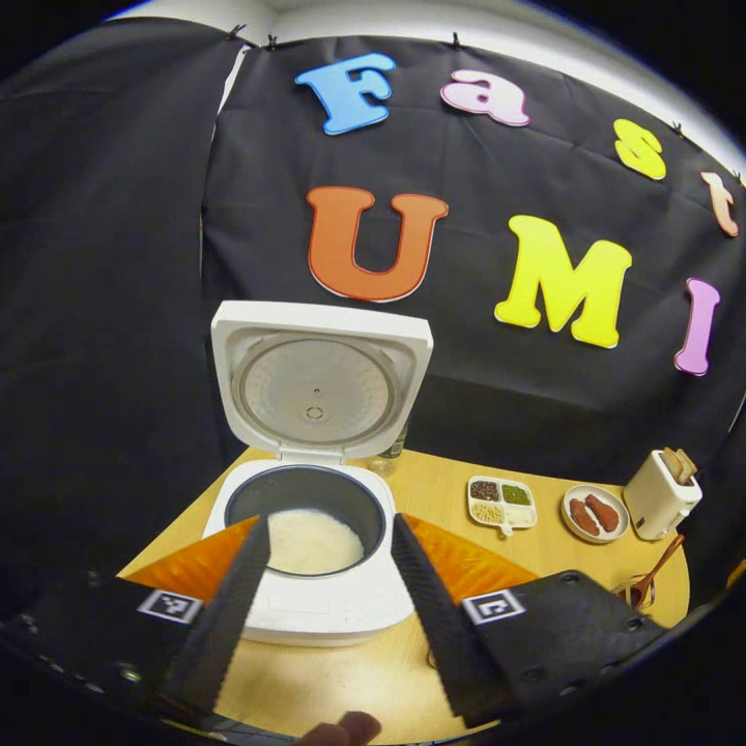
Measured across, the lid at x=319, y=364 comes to 22.3 cm.
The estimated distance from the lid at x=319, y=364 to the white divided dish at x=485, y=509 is 44.1 cm.
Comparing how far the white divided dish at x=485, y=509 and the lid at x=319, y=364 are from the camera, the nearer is the lid.
